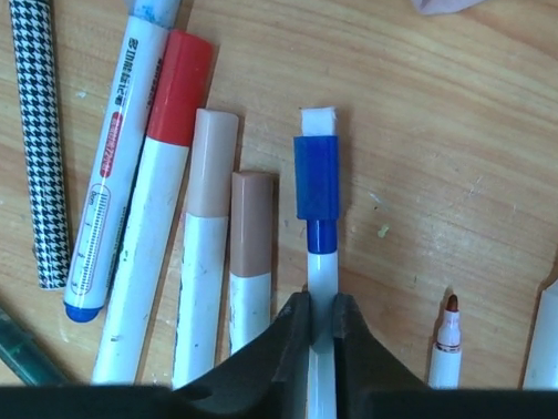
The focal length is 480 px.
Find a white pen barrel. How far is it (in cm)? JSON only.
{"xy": [205, 230], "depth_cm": 14.0}
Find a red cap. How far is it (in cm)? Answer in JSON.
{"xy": [189, 50], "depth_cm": 13.3}
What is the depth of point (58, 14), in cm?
13.9
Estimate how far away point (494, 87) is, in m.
0.14
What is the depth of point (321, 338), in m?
0.13
